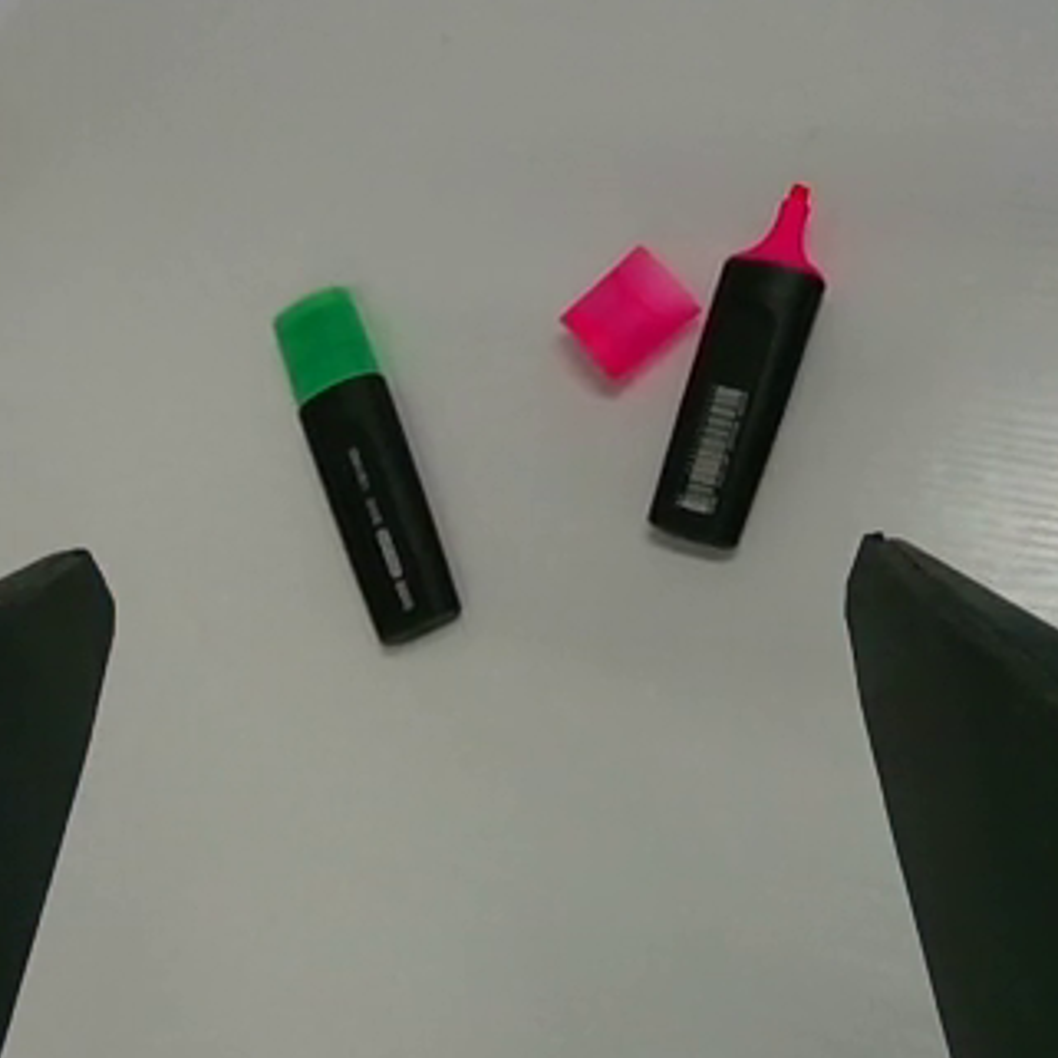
Input: How far from the camera would you say the pink cap near 634,314 is in centimetres?
Output: 34.6
Input: Give me a length estimate for the marker near 766,298. [centimetres]
Output: 9.9
Input: Measured side to side, is the marker near 766,298 larger than 1.4 centimetres? Yes or no?
Output: Yes.
Input: please estimate depth for the white barcode label
[centimetres]
Output: 32.6
Input: the pink cap near 634,314, width
[centimetres]
Output: 3.0
Input: Depth reading at the marker near 766,298 in centimetres?
Output: 33.1
Input: What's the 3D distance the white barcode label near 723,416 to the pink cap near 634,314 in centimetres?
Output: 3.9
